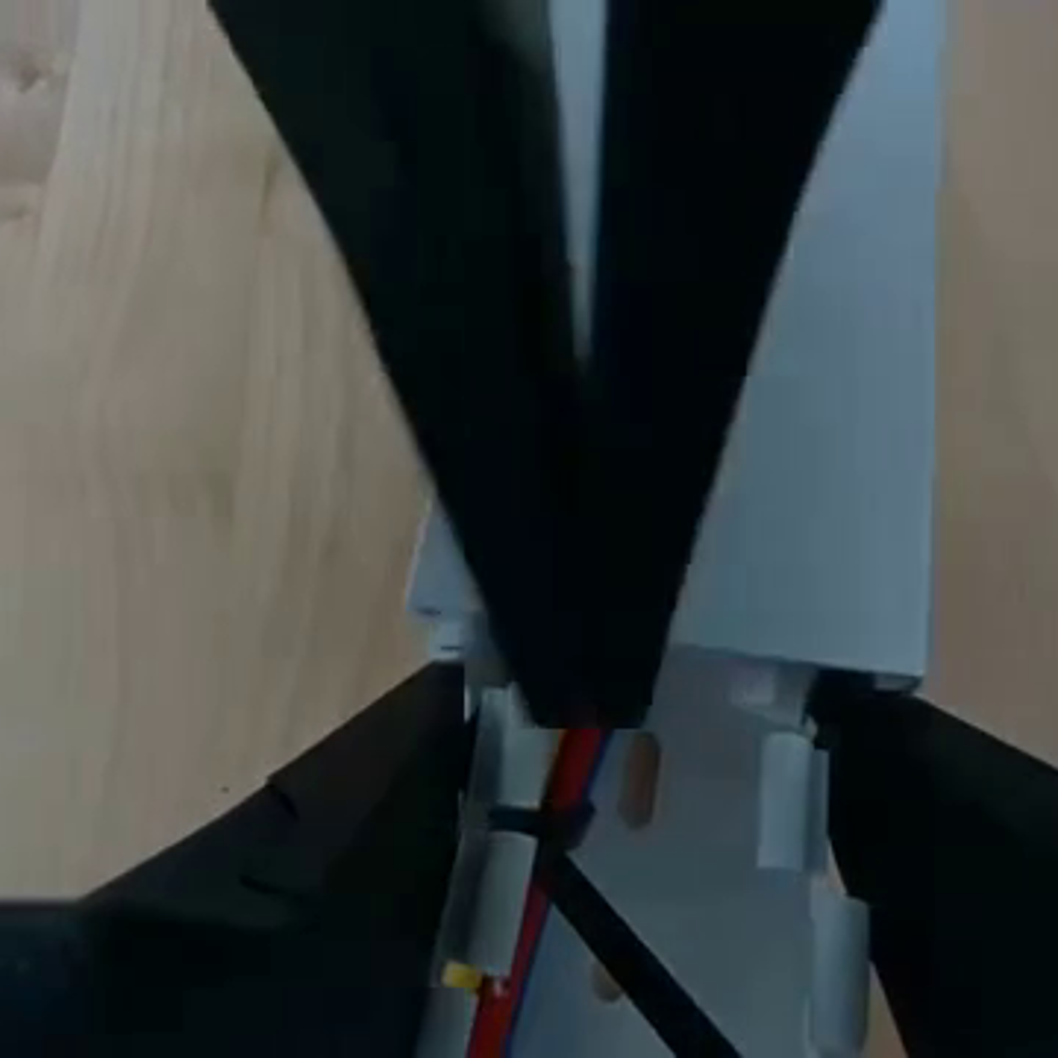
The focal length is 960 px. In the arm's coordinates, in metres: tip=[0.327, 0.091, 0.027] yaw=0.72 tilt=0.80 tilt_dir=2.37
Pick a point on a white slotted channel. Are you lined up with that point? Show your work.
White slotted channel: pixel (645, 839)
Spot straight below the gripper: (653, 704)
Offset right in the image: about -0.002 m
Offset up in the image: about -0.011 m
Image right, in the arm's axes = (cos(yaw), sin(yaw)) = (cos(0.72), sin(0.72)) = (0.752, 0.659)
Image up, in the arm's axes = (-sin(yaw), cos(yaw)) = (-0.659, 0.752)
Move = offset right * image right + offset up * image up = -0.002 * (0.752, 0.659) + (-0.011) * (-0.659, 0.752) = (0.006, -0.010) m
New position = tip + move = (0.327, 0.091) + (0.006, -0.010) = (0.333, 0.081) m
Length of the move = sqrt(0.006^2 + (-0.010)^2) = 0.012 m
Lined up (within 0.02 m)? 0.012 < 0.02, so yes
